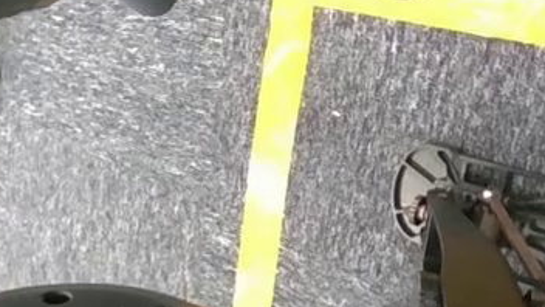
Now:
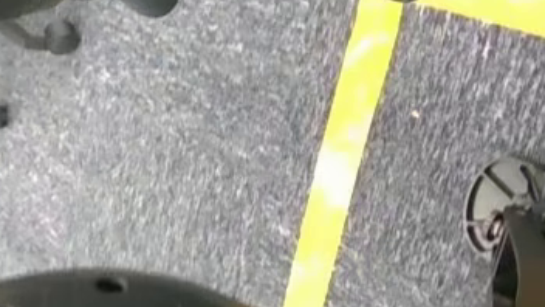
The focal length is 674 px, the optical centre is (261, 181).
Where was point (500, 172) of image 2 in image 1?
[421, 160]
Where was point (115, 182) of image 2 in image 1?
[51, 213]
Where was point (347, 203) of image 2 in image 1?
[282, 207]
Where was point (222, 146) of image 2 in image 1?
[154, 166]
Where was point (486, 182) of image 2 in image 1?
[409, 170]
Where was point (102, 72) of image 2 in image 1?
[26, 105]
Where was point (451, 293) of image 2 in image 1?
[389, 280]
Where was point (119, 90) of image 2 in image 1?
[46, 122]
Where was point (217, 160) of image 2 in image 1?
[151, 180]
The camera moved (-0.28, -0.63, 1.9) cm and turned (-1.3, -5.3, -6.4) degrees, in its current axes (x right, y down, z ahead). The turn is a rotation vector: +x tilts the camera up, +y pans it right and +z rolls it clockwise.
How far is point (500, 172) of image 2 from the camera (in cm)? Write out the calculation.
In image 1: (421, 160)
Lens distortion: small
With the camera's turn undone = (421, 160) rotated by (1.3, 5.3, 6.4) degrees = (491, 166)
Parallax in x = 491 − 500 = -9 px, too small to triangulate
Depth ≈ 58.1 cm
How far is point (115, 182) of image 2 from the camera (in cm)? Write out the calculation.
In image 1: (51, 213)
Lens distortion: small
With the camera's turn undone = (51, 213) rotated by (1.3, 5.3, 6.4) degrees = (116, 178)
Parallax in y = 178 − 182 = -4 px, too small to triangulate
Depth ≈ 108.4 cm
